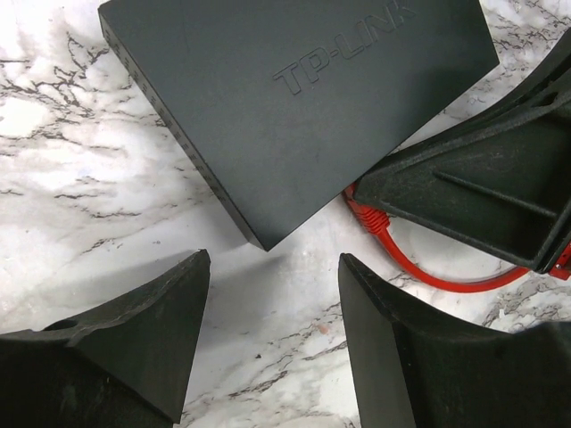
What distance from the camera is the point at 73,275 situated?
13.3 centimetres

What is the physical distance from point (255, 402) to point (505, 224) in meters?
0.142

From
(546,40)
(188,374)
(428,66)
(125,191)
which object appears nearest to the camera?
(188,374)

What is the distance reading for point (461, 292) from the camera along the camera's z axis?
214mm

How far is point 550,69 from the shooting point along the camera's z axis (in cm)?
14.8

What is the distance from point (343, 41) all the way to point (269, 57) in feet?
0.113

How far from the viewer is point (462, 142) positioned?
142 millimetres

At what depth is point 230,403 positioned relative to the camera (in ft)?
0.542

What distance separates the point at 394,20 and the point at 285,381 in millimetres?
177

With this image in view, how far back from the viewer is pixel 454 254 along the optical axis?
0.710 feet

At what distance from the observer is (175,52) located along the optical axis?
0.381ft

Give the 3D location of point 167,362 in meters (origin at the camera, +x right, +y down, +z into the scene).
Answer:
(-0.034, 0.040, 0.097)

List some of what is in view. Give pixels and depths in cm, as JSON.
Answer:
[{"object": "red plug", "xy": [370, 218], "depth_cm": 17.1}]

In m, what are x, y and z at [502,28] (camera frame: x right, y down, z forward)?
(0.133, -0.118, 0.214)

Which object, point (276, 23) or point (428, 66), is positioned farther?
point (428, 66)

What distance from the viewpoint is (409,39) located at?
15.6 centimetres

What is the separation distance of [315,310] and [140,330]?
0.112 meters

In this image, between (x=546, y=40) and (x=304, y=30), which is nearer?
(x=304, y=30)
